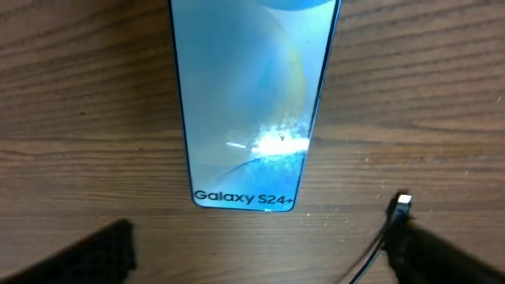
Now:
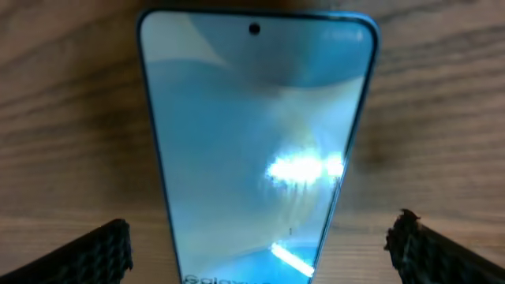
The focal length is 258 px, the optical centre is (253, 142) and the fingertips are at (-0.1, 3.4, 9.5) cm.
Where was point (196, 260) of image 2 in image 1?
[204, 172]
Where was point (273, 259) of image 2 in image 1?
[268, 169]
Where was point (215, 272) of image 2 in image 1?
[219, 186]
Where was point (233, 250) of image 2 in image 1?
[234, 162]
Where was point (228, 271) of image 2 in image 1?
[230, 185]
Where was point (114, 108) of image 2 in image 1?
[138, 34]
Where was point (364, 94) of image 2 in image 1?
[335, 16]
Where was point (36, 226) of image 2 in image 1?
[69, 148]
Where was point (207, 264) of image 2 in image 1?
[212, 179]
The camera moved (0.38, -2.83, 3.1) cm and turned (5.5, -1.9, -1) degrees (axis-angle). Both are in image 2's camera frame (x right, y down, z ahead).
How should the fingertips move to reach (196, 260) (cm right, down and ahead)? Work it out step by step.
Same point in image 1: (204, 172)
Lens distortion: small
With the camera's turn undone = (204, 172) rotated by (-5.5, 1.9, 1) degrees = (211, 196)
Shift in y = 196 − 260 = -64 px
Pixels from centre = 196 − 142 = 54 px
Depth = (focal length × move down − pixels from centre × move ahead) / shift = (258 × (-2.83) − 54 × 3.1) / (-64) = (-730.14 − 167.4) / (-64) = -897.54 / (-64) = 14.0 cm
Right of the camera = (x − centre x) × depth / focal length = (196 − 253) × 14.0 / 258 = -3.1 cm
Down from the camera = (y − centre y) × depth / focal length = (260 − 142) × 14.0 / 258 = 6.4 cm
Offset = (right, down, depth) − fingertips = (-3.1, 6.4, 14.0) − (-0.1, 3.4, 9.5) = (-3.0, 3.0, 4.5) cm
Would closing now pinch that exact spot? no
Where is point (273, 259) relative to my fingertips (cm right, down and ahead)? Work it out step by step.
Same point in image 1: (268, 169)
Lens distortion: small
With the camera's turn undone = (268, 169) rotated by (-5.5, 1.9, 1) degrees = (276, 195)
Shift in y = 195 − 259 = -64 px
Pixels from centre = 195 − 142 = 53 px
Depth = (focal length × move down − pixels from centre × move ahead) / shift = (258 × (-2.83) − 53 × 3.1) / (-64) = (-730.14 − 164.3) / (-64) = -894.44 / (-64) = 14.0 cm
Right of the camera = (x − centre x) × depth / focal length = (273 − 253) × 14.0 / 258 = 1.1 cm
Down from the camera = (y − centre y) × depth / focal length = (259 − 142) × 14.0 / 258 = 6.3 cm
Offset = (right, down, depth) − fingertips = (1.1, 6.3, 14.0) − (-0.1, 3.4, 9.5) = (1.2, 2.9, 4.5) cm
Would closing now pinch that exact spot? no
